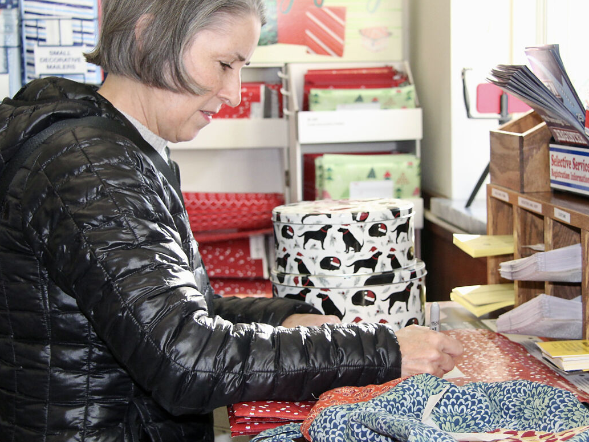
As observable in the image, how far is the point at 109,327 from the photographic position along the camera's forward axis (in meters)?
1.10

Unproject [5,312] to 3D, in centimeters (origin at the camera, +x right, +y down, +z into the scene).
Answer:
(-43, 14, 127)

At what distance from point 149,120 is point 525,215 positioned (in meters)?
0.97

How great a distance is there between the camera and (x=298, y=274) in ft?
6.19

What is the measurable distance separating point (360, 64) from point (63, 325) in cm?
274

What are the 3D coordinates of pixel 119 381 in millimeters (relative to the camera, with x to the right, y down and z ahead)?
(-260, 239, 1266)

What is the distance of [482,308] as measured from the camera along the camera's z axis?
204 cm

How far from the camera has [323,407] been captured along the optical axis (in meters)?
1.23

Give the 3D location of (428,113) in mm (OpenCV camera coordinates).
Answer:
(598, -479, 3696)

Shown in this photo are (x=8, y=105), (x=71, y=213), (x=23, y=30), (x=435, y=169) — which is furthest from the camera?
(x=435, y=169)

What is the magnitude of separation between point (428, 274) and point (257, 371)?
8.57ft

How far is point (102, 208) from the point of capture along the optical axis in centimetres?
111

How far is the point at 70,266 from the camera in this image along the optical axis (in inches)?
44.0

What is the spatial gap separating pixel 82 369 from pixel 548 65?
1036 millimetres

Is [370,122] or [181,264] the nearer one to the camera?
[181,264]

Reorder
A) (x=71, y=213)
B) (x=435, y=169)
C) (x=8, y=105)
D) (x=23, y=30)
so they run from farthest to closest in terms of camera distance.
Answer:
(x=435, y=169)
(x=23, y=30)
(x=8, y=105)
(x=71, y=213)

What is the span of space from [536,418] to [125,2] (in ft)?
2.91

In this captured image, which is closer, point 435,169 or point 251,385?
point 251,385

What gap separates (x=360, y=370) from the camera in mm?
1243

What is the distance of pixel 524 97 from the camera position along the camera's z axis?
5.61 feet

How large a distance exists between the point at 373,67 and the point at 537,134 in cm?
191

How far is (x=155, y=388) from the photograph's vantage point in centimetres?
113
